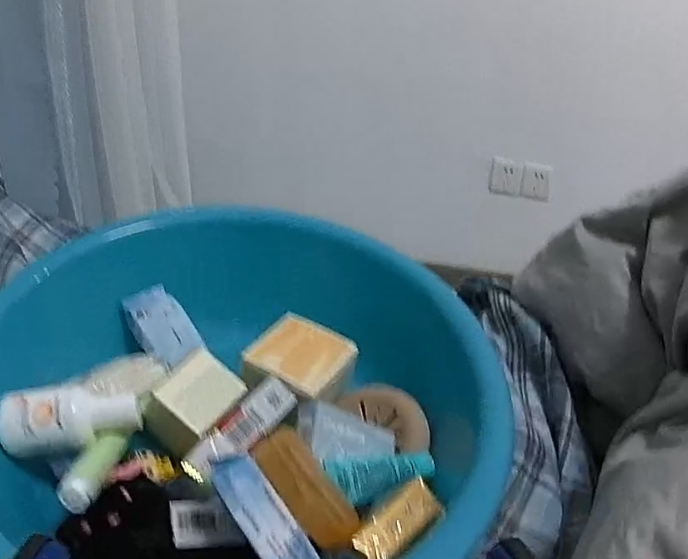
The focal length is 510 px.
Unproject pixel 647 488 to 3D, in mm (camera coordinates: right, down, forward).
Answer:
(149, 88, 198)

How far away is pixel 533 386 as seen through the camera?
352mm

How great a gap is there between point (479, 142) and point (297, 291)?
39.59 inches

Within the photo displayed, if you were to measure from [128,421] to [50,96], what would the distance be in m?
0.61

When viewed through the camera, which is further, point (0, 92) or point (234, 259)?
point (0, 92)

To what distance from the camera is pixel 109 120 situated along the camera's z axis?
708 mm

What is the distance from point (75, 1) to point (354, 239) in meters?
0.59

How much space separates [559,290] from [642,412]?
0.13m

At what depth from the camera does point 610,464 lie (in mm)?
251

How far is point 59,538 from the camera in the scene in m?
0.22

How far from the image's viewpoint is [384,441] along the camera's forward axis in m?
0.30

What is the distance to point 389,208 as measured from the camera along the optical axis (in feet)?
4.50

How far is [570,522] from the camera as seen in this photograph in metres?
0.26

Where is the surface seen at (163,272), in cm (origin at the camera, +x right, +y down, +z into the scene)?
(-14.5, -0.9, 40.0)

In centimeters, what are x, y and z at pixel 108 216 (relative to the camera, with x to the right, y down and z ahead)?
(-37.5, -11.7, 77.1)

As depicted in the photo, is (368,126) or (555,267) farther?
(368,126)

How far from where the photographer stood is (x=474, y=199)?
134.3 centimetres

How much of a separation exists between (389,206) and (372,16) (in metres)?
0.51

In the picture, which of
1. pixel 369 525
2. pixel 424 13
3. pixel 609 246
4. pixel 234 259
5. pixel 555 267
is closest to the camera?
pixel 369 525

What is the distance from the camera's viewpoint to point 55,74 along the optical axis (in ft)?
2.09

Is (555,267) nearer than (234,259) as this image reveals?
Yes

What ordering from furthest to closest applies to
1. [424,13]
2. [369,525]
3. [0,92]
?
[424,13], [0,92], [369,525]

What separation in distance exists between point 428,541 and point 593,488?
148 millimetres
